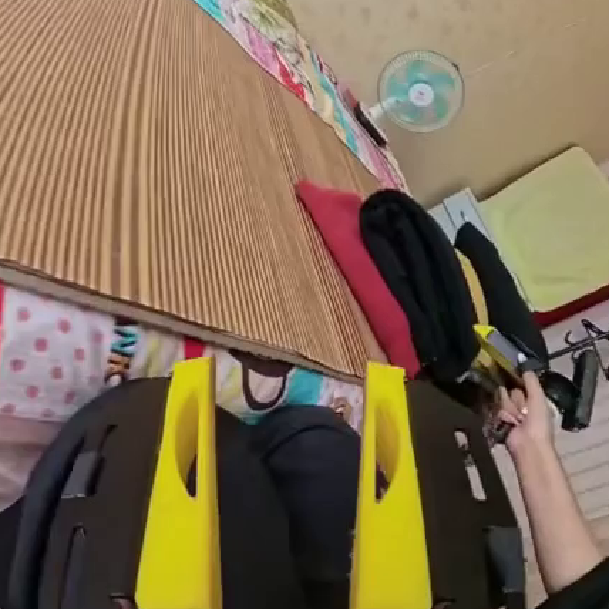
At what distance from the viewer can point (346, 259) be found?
0.655m

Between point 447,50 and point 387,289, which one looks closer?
point 387,289

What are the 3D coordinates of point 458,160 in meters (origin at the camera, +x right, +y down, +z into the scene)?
(0.952, -0.921, 2.363)

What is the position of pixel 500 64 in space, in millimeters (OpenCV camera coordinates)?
(998, -1275, 1786)

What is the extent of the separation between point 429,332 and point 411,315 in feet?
0.135

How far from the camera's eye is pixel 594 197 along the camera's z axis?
2.170m

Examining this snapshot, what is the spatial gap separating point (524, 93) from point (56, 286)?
251.8cm

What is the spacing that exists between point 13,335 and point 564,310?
108.28 inches

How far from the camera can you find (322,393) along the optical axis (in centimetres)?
46.4

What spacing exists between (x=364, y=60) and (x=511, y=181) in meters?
1.468

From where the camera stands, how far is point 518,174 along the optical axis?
2.518 meters

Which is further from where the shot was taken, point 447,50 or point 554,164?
point 554,164

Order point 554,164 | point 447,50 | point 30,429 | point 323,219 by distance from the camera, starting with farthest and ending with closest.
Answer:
point 554,164, point 447,50, point 323,219, point 30,429

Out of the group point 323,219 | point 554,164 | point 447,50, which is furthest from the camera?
point 554,164

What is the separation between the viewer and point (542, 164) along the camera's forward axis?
2.443 meters

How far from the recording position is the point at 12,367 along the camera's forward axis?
0.729 feet

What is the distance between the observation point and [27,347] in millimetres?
231

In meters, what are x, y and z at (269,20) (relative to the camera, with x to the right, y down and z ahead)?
(-0.106, -0.935, 1.158)

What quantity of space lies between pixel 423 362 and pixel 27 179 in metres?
0.619

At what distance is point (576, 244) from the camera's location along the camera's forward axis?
219.9 centimetres

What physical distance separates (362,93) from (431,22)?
1.585 feet

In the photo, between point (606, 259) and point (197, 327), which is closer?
point (197, 327)

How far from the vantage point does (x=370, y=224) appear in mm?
675
